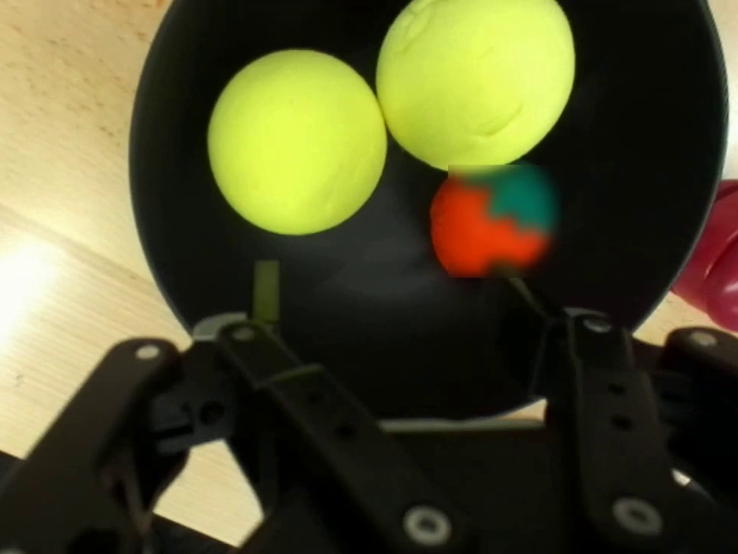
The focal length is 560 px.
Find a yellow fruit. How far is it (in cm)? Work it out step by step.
Pixel: (297, 124)
Edge pixels: (297, 50), (297, 234)
Apparent size = 234 - 50 = 184 px
True size ~ 5.0 cm
Distance = focal length * true size / apparent size = 560 * 5.0 / 184 = 15.2 cm
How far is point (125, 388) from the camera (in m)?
0.100
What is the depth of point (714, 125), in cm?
15.1
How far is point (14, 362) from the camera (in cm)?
25.2
